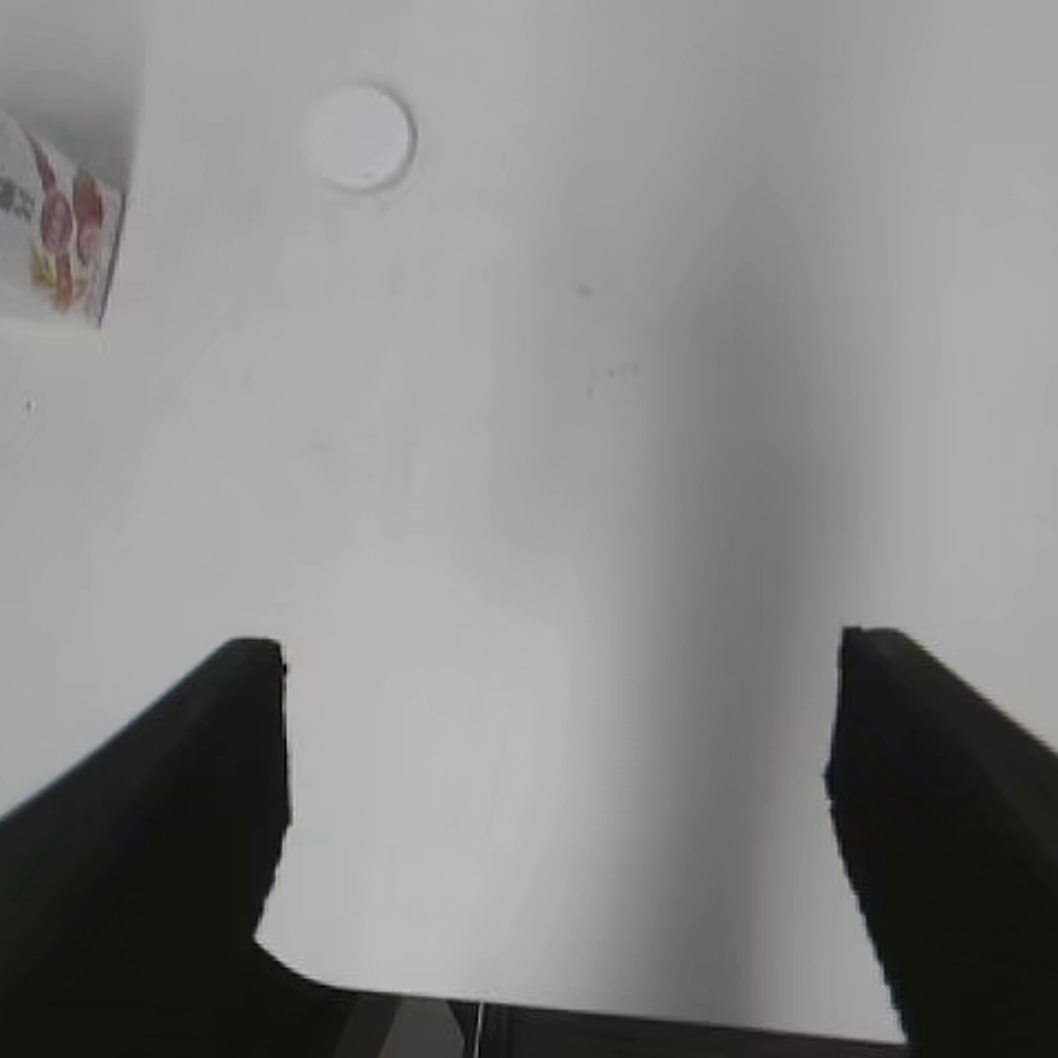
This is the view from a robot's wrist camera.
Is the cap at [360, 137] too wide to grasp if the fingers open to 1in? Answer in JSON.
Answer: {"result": true}
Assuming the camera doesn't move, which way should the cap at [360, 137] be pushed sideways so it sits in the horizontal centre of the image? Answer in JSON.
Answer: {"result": "right"}
